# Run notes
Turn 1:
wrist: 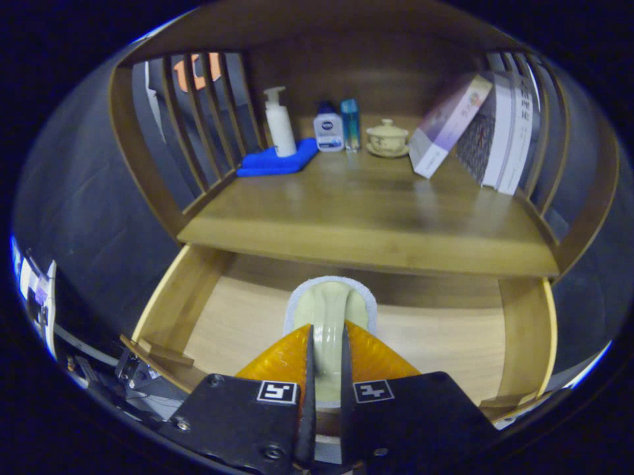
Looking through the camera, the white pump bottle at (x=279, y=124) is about 365 mm away.
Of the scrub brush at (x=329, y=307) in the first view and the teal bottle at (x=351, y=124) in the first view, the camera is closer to the scrub brush.
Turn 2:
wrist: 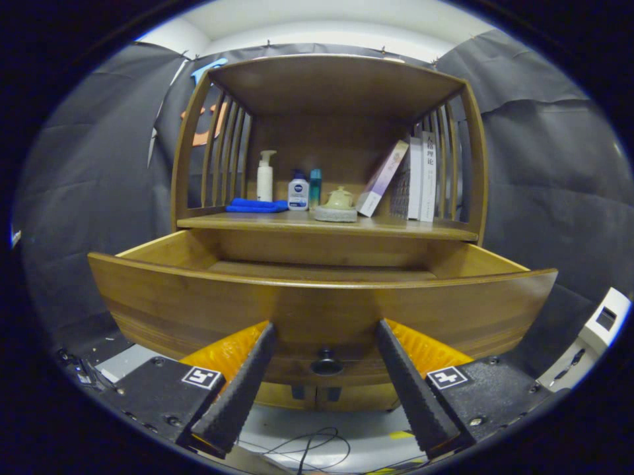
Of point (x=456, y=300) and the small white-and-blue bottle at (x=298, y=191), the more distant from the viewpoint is the small white-and-blue bottle at (x=298, y=191).
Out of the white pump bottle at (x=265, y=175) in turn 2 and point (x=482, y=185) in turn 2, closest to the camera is point (x=482, y=185) in turn 2.
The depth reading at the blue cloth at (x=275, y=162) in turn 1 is 370 mm.
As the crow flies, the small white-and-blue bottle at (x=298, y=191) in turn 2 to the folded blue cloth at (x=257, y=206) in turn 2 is 147 mm.
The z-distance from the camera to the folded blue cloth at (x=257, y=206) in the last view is 512 mm.
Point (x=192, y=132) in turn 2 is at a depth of 296 mm.
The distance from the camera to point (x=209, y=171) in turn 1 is 352 mm.
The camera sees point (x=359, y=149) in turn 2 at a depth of 604 mm.
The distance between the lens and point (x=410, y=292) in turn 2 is 129 mm.
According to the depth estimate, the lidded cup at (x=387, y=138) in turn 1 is 332 mm from the camera.
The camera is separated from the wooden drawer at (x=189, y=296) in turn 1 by 274 mm.
